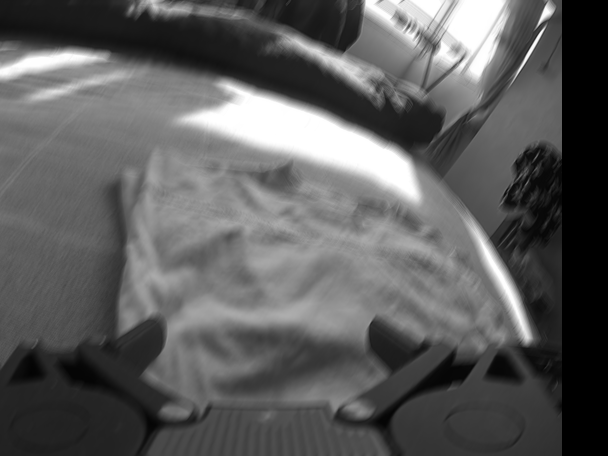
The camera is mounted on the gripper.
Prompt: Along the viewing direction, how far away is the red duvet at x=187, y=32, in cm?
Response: 58.5

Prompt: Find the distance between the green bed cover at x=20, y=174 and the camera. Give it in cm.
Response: 18.4

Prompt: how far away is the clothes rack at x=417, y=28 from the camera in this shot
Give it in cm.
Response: 207.1

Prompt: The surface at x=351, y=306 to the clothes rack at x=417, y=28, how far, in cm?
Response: 278.8

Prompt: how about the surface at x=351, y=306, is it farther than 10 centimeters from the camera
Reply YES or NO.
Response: YES

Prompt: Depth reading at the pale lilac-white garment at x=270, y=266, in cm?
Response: 23.2

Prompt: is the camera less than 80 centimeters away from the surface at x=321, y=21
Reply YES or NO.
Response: NO

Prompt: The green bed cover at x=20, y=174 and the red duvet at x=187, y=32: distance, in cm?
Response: 56.7

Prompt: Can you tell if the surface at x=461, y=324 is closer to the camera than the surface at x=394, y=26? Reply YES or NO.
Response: YES

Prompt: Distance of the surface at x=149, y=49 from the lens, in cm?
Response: 58.5

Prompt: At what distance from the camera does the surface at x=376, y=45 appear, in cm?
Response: 233.7

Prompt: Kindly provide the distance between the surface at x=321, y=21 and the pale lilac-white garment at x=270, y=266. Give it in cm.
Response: 161.5

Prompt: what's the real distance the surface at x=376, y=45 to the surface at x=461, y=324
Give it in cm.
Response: 275.9

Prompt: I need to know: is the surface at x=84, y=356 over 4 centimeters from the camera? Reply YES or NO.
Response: YES

